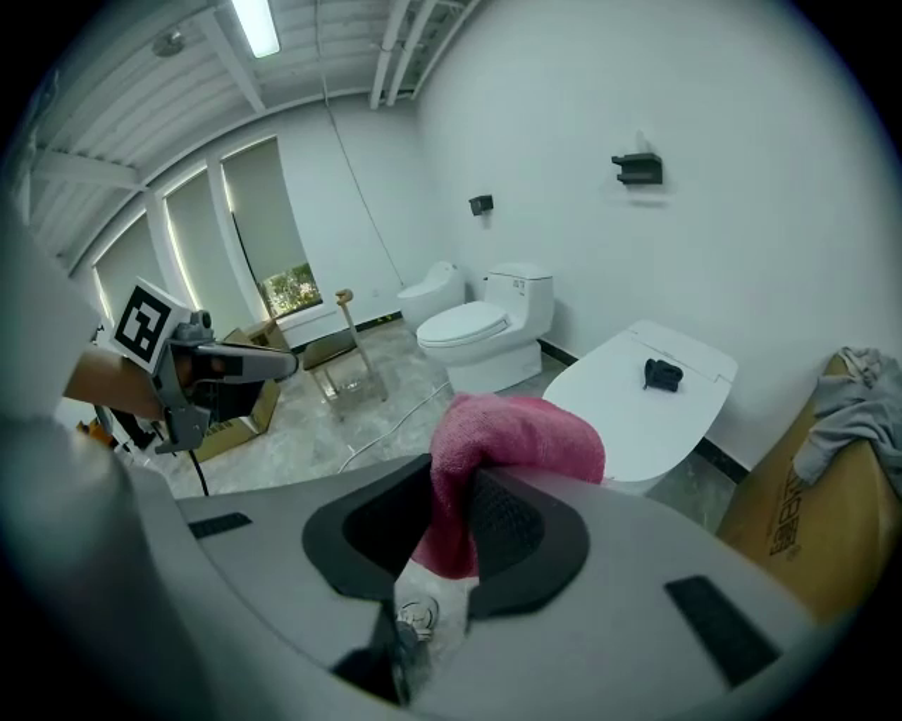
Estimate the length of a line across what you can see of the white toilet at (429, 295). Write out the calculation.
Actual size ≈ 64.0 cm
Edges: (402, 312), (461, 276)
Size in the image = √((461 - 402)² + (312 - 276)²) = 69 px
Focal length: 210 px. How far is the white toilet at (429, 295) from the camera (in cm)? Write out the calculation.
Depth = focal length × actual size / size in the image = 210 × 64.0 / 69 = 194.8 cm
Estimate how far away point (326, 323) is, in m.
2.339
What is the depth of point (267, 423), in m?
1.245
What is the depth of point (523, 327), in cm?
101.5
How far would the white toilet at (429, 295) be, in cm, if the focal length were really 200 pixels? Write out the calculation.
Depth = focal length × actual size / size in the image = 200 × 64.0 / 69 = 185.5 cm
